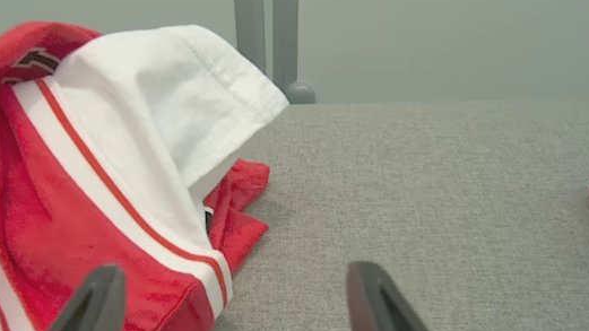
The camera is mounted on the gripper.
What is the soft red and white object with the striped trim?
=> It appears to be a garment, such as a sports jersey.
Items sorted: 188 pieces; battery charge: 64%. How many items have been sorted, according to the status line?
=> 188 pieces
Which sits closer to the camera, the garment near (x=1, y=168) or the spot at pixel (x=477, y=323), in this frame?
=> The garment near (x=1, y=168)
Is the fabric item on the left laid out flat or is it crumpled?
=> It is crumpled and loosely bunched.
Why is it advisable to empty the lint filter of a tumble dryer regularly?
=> Emptying it maintains good airflow and reduces the risk of fire.
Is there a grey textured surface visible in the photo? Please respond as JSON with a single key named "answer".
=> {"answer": "yes"}
